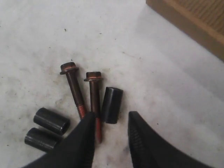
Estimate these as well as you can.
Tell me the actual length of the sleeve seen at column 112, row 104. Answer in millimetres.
35 millimetres
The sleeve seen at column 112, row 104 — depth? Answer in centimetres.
16.7 centimetres
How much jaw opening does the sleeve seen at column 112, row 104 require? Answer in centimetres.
1.7 centimetres
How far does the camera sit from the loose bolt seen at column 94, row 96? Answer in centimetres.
17.7 centimetres
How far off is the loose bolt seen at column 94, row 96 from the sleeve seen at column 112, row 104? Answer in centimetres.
2.2 centimetres
